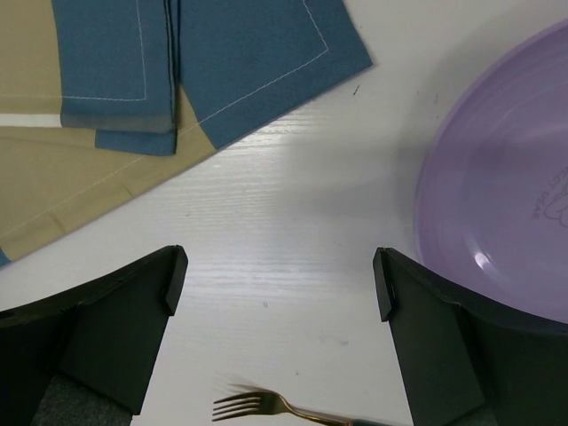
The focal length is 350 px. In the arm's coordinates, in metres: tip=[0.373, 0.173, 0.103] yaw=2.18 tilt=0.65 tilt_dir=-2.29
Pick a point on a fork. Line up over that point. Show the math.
Fork: pixel (261, 403)
Spot straight below the gripper: (306, 209)
Error right in the image ≈ -0.035 m
Error up in the image ≈ -0.163 m
Image right, in the arm's axes = (cos(yaw), sin(yaw)) = (cos(2.18), sin(2.18)) = (-0.572, 0.820)
Image up, in the arm's axes = (-sin(yaw), cos(yaw)) = (-0.820, -0.572)
Move = error right × image right + error up × image up = -0.035 × (-0.572, 0.820) + (-0.163) × (-0.820, -0.572) = (0.154, 0.065) m
Goal = tip + move = (0.373, 0.173) + (0.154, 0.065) = (0.527, 0.238) m
Distance to move = √(0.154² + 0.065²) = 0.167 m
Lined up already (within 0.02 m)? 0.167 ≥ 0.02, so no
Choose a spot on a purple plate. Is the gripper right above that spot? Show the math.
Purple plate: pixel (492, 212)
Spot straight below the gripper: (306, 209)
Error right in the image ≈ 0.113 m
Error up in the image ≈ 0.003 m
Image right, in the arm's axes = (cos(yaw), sin(yaw)) = (cos(2.18), sin(2.18)) = (-0.572, 0.820)
Image up, in the arm's axes = (-sin(yaw), cos(yaw)) = (-0.820, -0.572)
Move = error right × image right + error up × image up = 0.113 × (-0.572, 0.820) + 0.003 × (-0.820, -0.572) = (-0.067, 0.091) m
Goal = tip + move = (0.373, 0.173) + (-0.067, 0.091) = (0.306, 0.264) m
Distance to move = √((-0.067)² + 0.091²) = 0.113 m
Lined up (within 0.02 m)? 0.113 ≥ 0.02, so no
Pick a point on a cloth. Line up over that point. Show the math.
Cloth: pixel (255, 58)
Spot straight below the gripper: (306, 209)
Error right in the image ≈ -0.032 m
Error up in the image ≈ 0.093 m
Image right, in the arm's axes = (cos(yaw), sin(yaw)) = (cos(2.18), sin(2.18)) = (-0.572, 0.820)
Image up, in the arm's axes = (-sin(yaw), cos(yaw)) = (-0.820, -0.572)
Move = error right × image right + error up × image up = -0.032 × (-0.572, 0.820) + 0.093 × (-0.820, -0.572) = (-0.058, -0.079) m
Goal = tip + move = (0.373, 0.173) + (-0.058, -0.079) = (0.315, 0.094) m
Distance to move = √((-0.058)² + (-0.079)²) = 0.098 m
Lined up already (within 0.02 m)? 0.098 ≥ 0.02, so no
